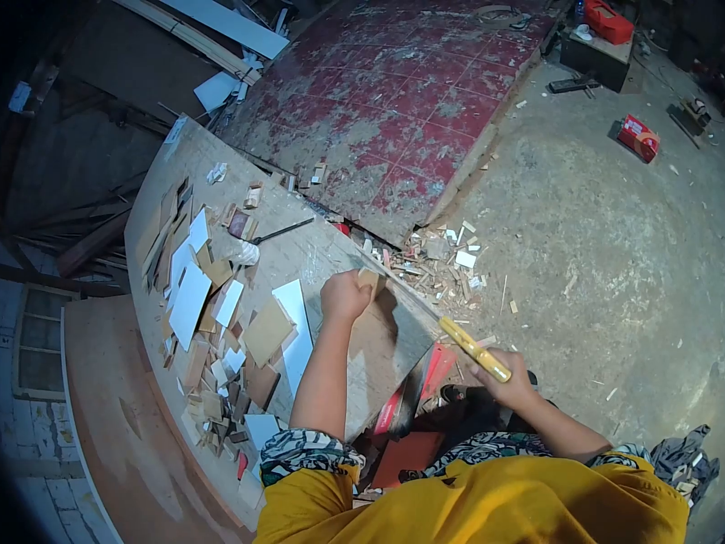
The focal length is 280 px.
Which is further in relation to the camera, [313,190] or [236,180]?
[313,190]

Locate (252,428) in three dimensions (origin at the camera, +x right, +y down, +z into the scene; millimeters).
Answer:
(-338, 451, 683)

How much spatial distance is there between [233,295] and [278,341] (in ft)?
0.80

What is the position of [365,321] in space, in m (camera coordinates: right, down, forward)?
(0.006, 0.109, 0.618)

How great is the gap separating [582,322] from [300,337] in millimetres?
1138

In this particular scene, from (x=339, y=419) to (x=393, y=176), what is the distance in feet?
3.96

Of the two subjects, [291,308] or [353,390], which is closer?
[353,390]

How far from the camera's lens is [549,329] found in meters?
1.00

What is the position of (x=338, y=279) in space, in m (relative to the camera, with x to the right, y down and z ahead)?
(-0.042, 0.013, 0.492)

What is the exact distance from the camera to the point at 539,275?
105.9 centimetres

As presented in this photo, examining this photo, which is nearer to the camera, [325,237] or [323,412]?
[323,412]

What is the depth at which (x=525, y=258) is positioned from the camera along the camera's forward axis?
1.10 metres

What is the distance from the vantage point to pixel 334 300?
477mm

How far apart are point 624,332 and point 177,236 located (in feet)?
6.79

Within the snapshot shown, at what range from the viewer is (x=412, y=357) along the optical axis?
556 mm

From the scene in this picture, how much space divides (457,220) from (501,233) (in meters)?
0.22

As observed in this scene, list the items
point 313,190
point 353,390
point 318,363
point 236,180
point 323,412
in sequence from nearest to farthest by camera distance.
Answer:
point 323,412
point 318,363
point 353,390
point 236,180
point 313,190

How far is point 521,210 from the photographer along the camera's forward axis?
3.714ft

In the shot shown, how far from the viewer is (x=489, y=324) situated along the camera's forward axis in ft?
3.74

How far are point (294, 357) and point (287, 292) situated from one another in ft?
0.56

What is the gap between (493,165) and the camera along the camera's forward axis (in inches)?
48.24

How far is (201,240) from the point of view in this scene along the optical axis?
944mm

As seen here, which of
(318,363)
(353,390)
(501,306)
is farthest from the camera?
(501,306)
